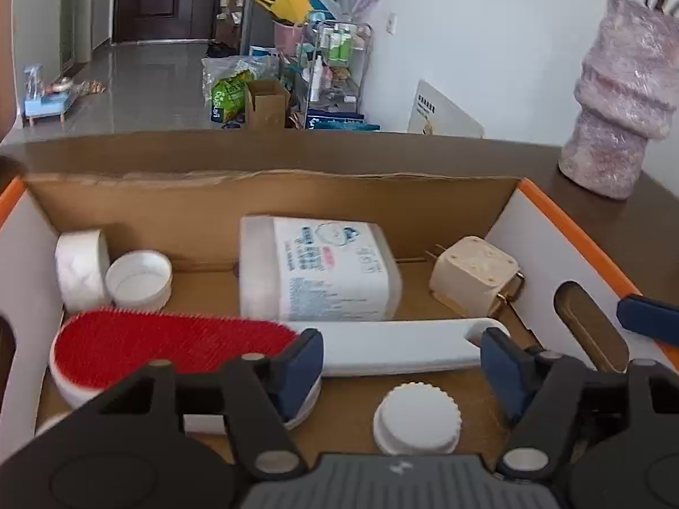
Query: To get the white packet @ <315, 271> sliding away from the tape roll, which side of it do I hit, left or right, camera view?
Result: left
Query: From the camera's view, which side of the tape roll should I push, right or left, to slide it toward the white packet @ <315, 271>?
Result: left
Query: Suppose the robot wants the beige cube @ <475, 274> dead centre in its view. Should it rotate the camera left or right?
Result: right
